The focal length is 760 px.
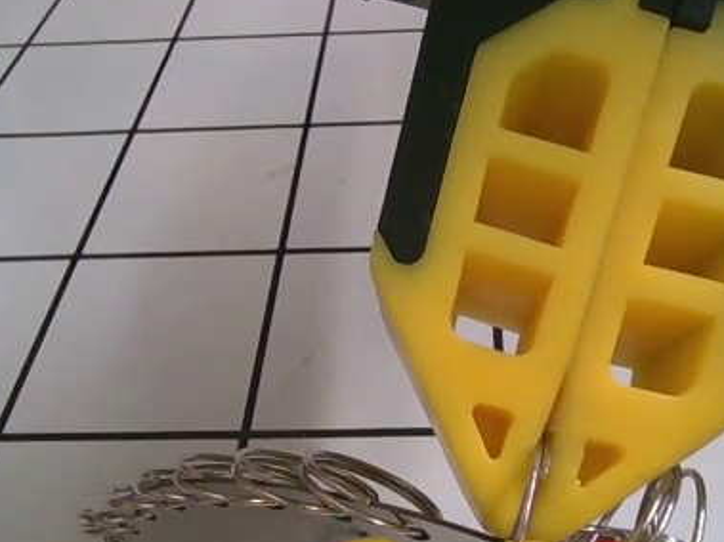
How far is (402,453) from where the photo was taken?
282 millimetres

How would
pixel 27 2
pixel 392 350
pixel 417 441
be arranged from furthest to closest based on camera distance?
pixel 27 2 > pixel 392 350 > pixel 417 441

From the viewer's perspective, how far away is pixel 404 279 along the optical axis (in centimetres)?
8.8

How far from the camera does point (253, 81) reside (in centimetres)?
47.2

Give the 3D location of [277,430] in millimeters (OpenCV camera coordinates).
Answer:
(-32, 62, 296)

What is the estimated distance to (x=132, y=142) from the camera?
44.0cm

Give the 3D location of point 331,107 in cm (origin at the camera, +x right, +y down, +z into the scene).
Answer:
(-1.7, -9.4, 44.2)

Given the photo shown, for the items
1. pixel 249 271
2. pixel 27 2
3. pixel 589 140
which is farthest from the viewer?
pixel 27 2

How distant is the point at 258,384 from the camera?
0.31 m

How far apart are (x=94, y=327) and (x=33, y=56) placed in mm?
258

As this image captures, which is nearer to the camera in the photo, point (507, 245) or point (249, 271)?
point (507, 245)

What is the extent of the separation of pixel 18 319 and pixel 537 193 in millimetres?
319

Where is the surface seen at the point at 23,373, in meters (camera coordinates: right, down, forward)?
(-0.142, 0.043, 0.331)

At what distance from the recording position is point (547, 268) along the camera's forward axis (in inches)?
3.32

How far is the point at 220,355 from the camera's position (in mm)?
325

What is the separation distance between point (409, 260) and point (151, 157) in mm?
366

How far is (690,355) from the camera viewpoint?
0.09m

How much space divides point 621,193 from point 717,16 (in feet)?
0.07

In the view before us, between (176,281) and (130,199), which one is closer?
(176,281)

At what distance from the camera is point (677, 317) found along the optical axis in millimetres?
84
